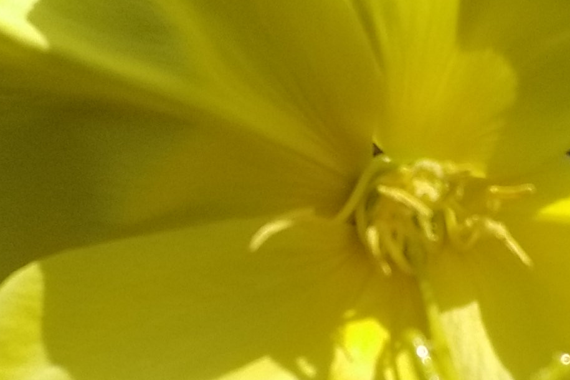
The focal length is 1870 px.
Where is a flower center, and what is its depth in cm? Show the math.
Pixel: (427, 210)
Edges: (341, 212), (527, 191)
Size in the image = sqrt((527 - 341)^2 + (212 - 191)^2) = 187 px
Actual size: about 1.6 cm
Distance from the camera = focal length * actual size / size in the image = 1870 * 1.6 / 187 = 16.0 cm
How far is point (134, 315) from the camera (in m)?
0.153
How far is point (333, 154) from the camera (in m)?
0.168
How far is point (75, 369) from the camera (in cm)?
14.9
